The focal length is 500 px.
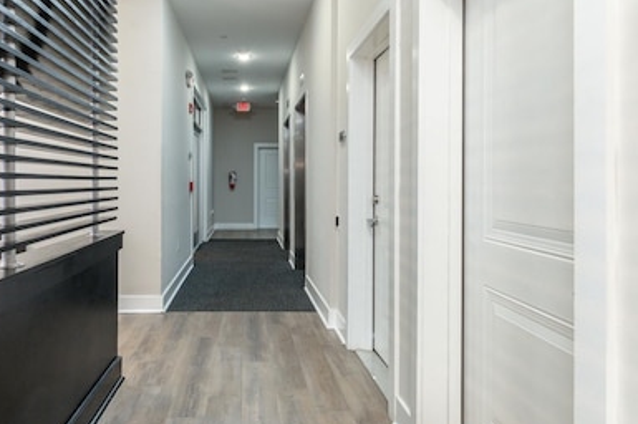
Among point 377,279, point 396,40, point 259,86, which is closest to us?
point 396,40

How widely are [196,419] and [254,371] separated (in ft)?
2.15

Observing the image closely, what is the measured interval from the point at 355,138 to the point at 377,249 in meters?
0.72

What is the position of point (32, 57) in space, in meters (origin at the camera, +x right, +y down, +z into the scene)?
(-1.02, -0.55, 1.59)

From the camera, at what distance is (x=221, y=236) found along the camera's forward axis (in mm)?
10096

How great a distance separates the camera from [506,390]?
72.3 inches

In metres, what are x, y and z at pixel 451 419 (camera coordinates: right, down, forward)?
(0.49, 0.79, 2.12)

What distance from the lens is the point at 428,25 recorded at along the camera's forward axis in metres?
1.99

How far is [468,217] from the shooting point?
2015 mm

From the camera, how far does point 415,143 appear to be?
2.07 metres

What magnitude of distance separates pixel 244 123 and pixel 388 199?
8.91 metres

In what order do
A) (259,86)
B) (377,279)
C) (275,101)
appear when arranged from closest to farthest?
(377,279), (259,86), (275,101)

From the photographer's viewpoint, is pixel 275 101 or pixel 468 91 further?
pixel 275 101

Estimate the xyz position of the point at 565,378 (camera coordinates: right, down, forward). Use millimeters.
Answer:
(652, 441, 1527)

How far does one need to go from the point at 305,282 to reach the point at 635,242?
14.7 feet

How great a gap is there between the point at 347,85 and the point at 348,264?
119 centimetres

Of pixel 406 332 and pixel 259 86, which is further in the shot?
pixel 259 86

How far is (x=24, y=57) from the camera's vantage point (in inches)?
54.2

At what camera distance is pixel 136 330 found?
3.66 m

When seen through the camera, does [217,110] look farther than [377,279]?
Yes

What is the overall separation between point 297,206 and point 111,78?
4.11 metres

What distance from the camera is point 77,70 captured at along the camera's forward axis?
1.94 metres

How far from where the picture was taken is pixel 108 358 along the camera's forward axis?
8.25 feet
